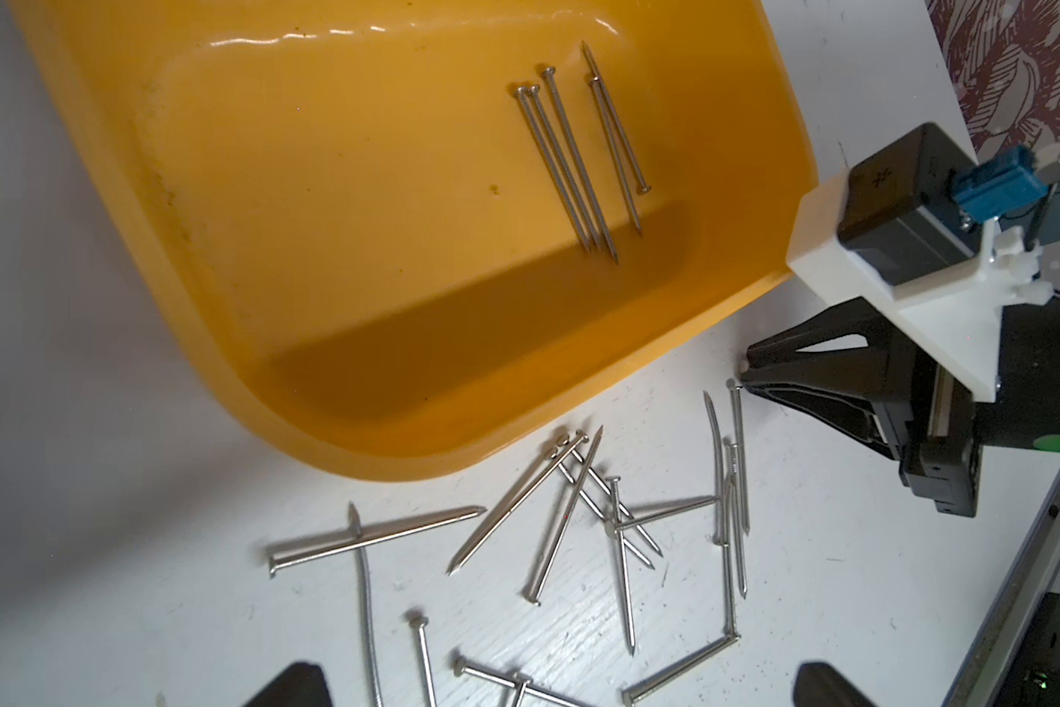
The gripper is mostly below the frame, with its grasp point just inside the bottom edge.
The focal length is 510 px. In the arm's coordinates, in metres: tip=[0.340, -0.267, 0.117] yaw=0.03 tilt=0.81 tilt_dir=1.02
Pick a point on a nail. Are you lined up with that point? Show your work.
Nail: at (416, 622)
Where the gripper would land if it went straight down: (422, 595)
Gap right in the picture: about -0.002 m
Gap up in the picture: about -0.008 m
Picture right, in the arm's axes = (cos(yaw), sin(yaw)) = (cos(0.03), sin(0.03)) = (1.000, 0.030)
Picture up, in the arm's axes = (-sin(yaw), cos(yaw)) = (-0.030, 1.000)
Move = gap right * picture right + gap up * picture up = -0.002 * (1.000, 0.030) + (-0.008) * (-0.030, 1.000) = (-0.002, -0.008) m
Target = tip + move = (0.340, -0.267) + (-0.002, -0.008) = (0.338, -0.275) m
Distance to move = sqrt((-0.002)^2 + (-0.008)^2) = 0.008 m
Lined up (within 0.02 m)? 0.008 < 0.02, so yes
